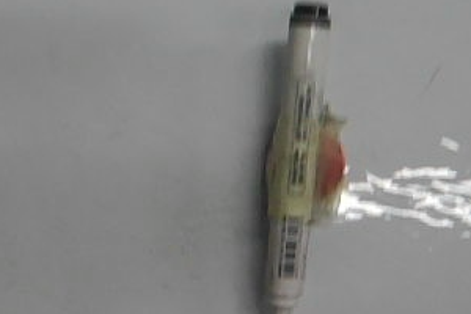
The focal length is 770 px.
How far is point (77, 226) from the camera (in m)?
0.310
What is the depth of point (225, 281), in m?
0.310
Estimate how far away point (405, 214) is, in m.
0.311
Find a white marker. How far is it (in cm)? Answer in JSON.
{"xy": [292, 157], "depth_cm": 28.5}
